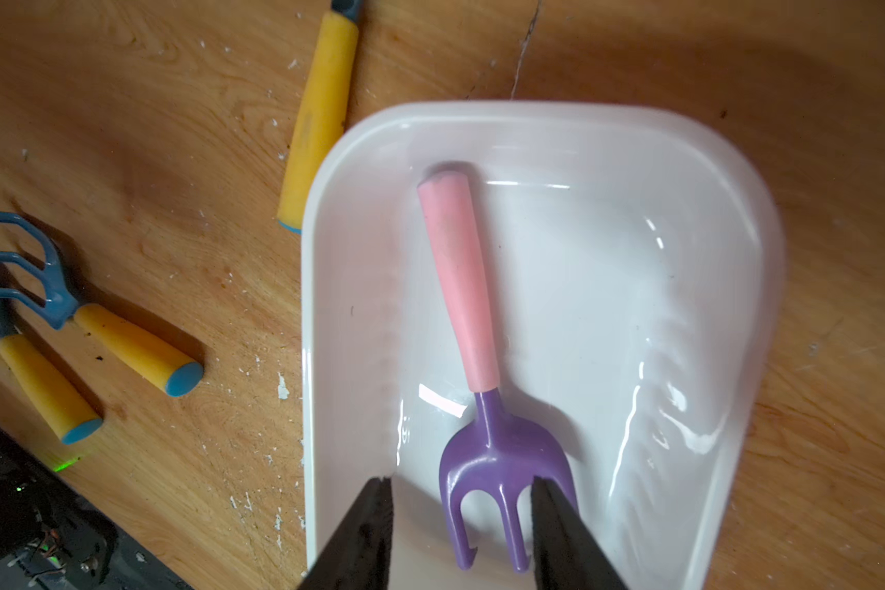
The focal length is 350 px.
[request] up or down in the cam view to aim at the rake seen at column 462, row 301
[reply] Up
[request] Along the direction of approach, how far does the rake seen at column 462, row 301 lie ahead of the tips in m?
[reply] Around 0.089 m
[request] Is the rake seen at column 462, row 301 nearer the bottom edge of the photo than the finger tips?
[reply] No
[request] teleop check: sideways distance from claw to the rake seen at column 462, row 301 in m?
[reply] Left by 0.005 m
